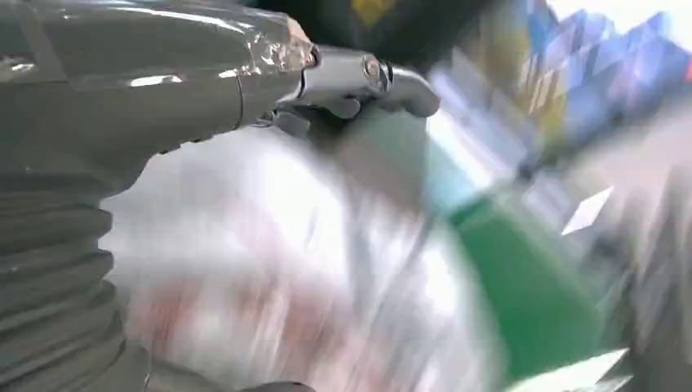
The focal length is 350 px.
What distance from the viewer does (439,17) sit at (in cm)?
23.5

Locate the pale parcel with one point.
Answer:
(286, 269)
